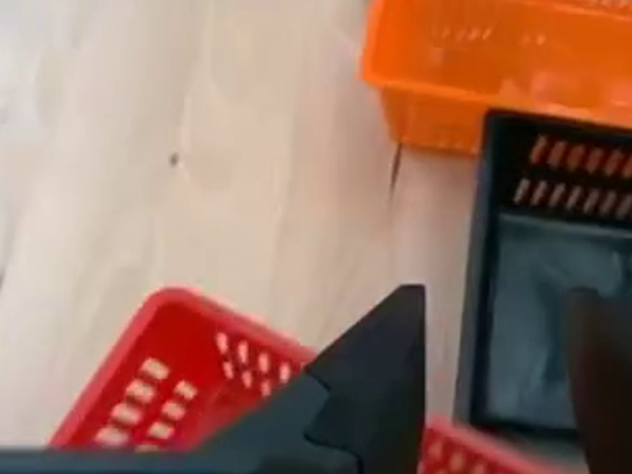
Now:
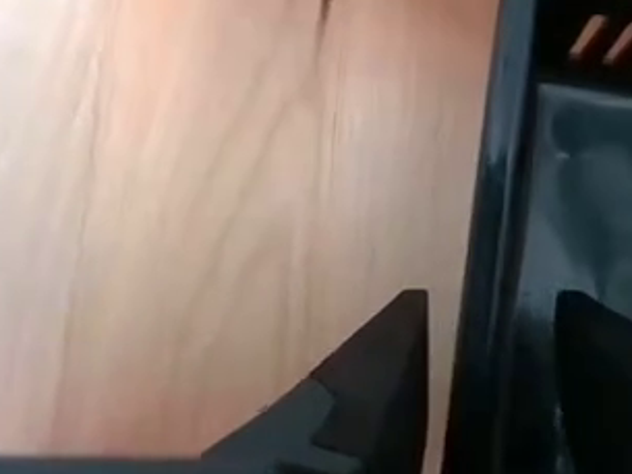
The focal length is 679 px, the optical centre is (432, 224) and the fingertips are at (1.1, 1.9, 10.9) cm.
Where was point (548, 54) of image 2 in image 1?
[501, 199]
